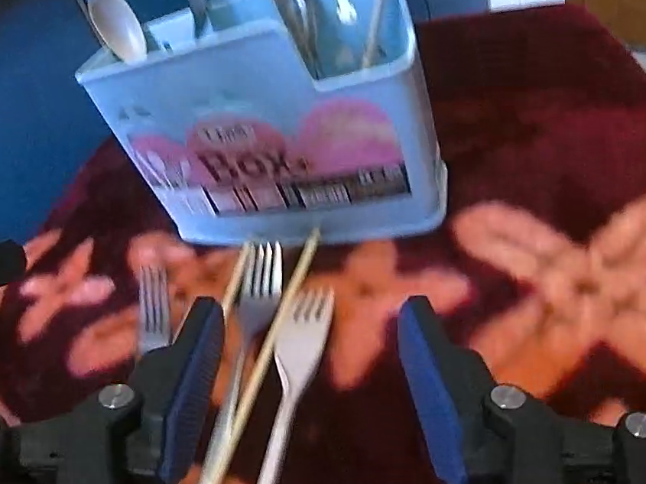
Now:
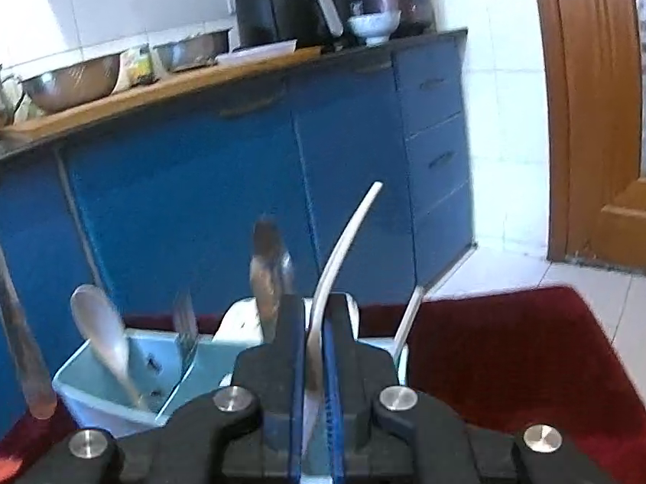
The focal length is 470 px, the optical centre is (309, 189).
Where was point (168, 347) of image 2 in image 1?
[183, 30]
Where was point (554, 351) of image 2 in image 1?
[565, 48]
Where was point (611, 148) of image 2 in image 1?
out of view
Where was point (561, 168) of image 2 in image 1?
out of view
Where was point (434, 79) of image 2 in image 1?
out of view
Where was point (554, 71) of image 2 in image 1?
out of view
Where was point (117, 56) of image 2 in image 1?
out of view
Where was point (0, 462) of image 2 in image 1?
[40, 242]
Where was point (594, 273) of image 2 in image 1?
hidden
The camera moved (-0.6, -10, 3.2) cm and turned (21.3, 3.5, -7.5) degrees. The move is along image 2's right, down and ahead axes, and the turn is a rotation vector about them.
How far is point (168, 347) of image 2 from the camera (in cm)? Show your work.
Same point in image 1: (183, 30)
Lens distortion: too large to triangulate
Depth by eye: about 26.1 cm
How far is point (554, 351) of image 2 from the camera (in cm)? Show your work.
Same point in image 1: (565, 48)
Lens distortion: too large to triangulate
Depth by eye: about 36.2 cm
